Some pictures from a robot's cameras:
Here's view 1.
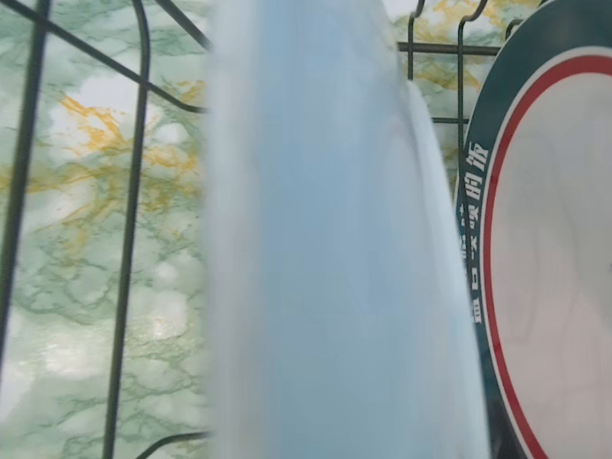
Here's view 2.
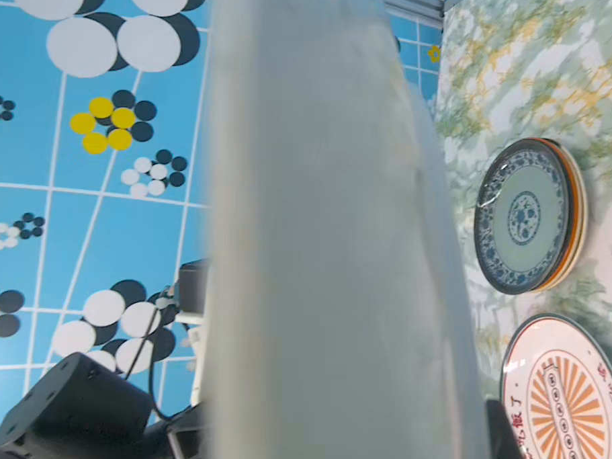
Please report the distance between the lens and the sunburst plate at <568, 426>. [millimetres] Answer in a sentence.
The distance from the camera to the sunburst plate at <568, 426> is 373 mm.
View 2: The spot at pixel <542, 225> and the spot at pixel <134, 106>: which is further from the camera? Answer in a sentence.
Of the spot at pixel <542, 225> and the spot at pixel <134, 106>, the one sitting further away is the spot at pixel <134, 106>.
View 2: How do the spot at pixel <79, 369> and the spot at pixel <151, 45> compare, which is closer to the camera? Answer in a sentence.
Of the spot at pixel <79, 369> and the spot at pixel <151, 45>, the camera is closer to the spot at pixel <79, 369>.
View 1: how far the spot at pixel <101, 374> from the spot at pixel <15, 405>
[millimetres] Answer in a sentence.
The 3D distance between the spot at pixel <101, 374> and the spot at pixel <15, 405> comes to 36 mm.
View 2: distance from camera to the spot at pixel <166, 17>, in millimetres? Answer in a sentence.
Seen from the camera, the spot at pixel <166, 17> lies at a depth of 713 mm.
